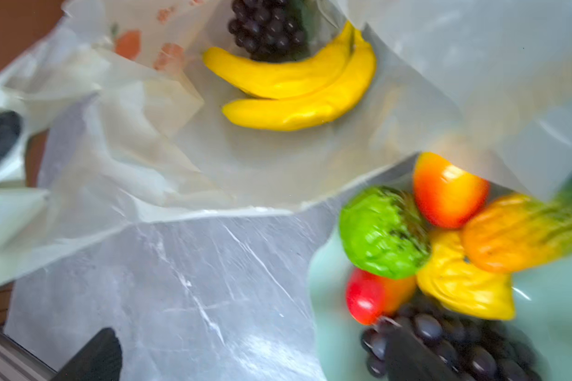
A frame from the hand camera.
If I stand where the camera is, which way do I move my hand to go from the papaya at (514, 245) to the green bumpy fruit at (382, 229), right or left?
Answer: Left
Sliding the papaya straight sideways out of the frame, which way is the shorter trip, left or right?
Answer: Right
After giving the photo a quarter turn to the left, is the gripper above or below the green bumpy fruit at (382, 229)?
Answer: Below
